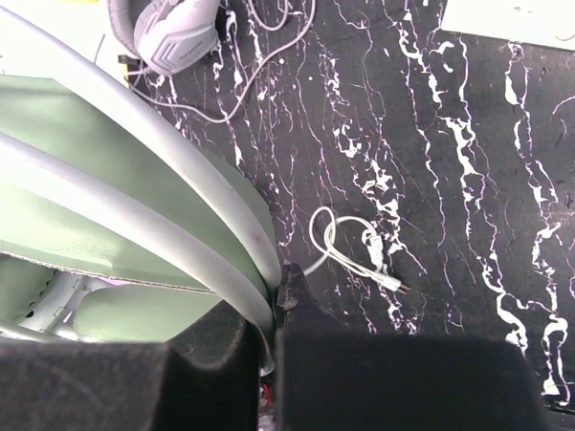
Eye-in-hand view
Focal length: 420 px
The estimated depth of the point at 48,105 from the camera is 8.9 centimeters.
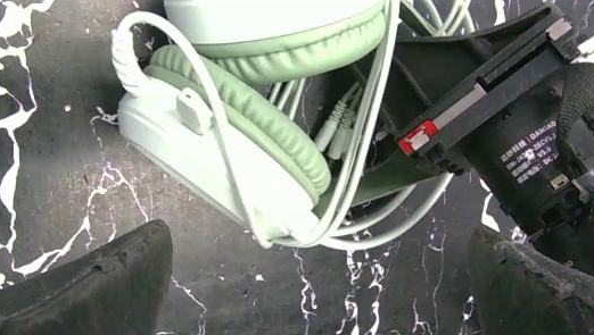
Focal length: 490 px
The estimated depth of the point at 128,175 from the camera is 27.0 centimeters.
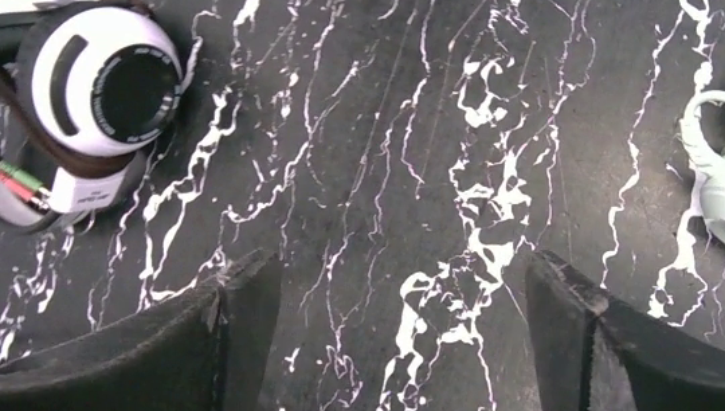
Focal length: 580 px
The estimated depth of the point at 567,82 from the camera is 31.6 centimeters.
